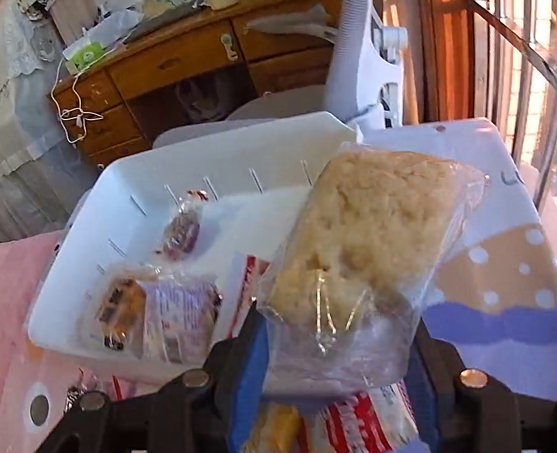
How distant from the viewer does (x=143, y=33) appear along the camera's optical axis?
3.474 feet

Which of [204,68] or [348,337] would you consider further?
[204,68]

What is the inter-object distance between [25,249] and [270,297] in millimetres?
953

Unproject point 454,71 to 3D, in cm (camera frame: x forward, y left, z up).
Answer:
(66.8, -38.0, 34.6)

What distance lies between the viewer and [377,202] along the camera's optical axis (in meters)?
0.12

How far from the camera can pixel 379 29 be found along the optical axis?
575mm

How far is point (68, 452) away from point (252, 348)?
58mm

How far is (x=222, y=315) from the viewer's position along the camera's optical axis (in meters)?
0.25

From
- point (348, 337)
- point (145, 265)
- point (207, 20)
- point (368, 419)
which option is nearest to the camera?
point (348, 337)

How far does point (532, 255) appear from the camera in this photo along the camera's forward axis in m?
0.25

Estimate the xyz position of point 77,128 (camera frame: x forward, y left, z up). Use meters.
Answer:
(1.233, 0.819, 0.375)

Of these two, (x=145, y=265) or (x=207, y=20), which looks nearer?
(x=145, y=265)

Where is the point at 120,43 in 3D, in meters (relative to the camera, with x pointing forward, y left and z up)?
(1.126, 0.616, 0.668)

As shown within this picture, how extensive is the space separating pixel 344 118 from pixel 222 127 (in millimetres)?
194

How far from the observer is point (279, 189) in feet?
1.32

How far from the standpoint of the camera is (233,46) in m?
0.97

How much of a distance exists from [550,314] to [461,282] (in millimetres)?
82

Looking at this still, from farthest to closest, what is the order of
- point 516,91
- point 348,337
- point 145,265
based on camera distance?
point 516,91 > point 145,265 > point 348,337

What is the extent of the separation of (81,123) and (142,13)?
1.901 feet

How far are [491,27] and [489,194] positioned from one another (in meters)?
0.47

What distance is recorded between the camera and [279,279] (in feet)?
0.41

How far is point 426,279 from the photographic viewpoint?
105 mm

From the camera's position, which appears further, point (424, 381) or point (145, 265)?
point (145, 265)
